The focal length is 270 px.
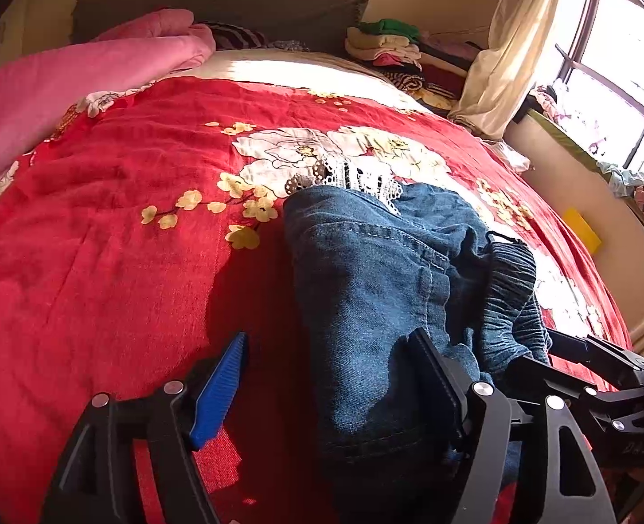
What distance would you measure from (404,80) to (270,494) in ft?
5.490

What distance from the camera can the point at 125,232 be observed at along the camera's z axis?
0.502ft

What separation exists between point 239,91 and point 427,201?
369 mm

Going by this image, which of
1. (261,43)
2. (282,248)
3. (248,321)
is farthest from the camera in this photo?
(261,43)

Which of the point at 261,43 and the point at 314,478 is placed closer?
the point at 314,478

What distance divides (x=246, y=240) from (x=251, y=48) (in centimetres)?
153.8

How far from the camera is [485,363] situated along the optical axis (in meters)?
0.109

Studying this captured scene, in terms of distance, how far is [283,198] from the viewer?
0.207 m

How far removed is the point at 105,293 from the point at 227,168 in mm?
142

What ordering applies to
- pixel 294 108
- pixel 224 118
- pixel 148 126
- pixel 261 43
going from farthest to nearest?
pixel 261 43 → pixel 294 108 → pixel 224 118 → pixel 148 126

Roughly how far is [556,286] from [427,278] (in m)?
0.247

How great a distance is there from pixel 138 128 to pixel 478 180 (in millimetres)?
467

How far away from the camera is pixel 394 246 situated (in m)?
0.124

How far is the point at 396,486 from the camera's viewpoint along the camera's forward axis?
64mm

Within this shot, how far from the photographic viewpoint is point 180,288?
0.137 meters

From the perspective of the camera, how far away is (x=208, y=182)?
0.651ft

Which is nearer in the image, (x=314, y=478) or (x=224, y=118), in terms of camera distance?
(x=314, y=478)

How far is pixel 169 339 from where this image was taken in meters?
0.117

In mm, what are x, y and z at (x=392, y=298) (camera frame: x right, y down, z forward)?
(29, 15, 110)

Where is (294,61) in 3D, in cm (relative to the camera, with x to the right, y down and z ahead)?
(-11.5, -79.9, 87.4)

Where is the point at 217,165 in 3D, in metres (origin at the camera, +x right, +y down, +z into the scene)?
(-0.090, -0.084, 0.215)

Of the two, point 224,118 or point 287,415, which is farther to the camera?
point 224,118

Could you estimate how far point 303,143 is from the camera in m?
0.276
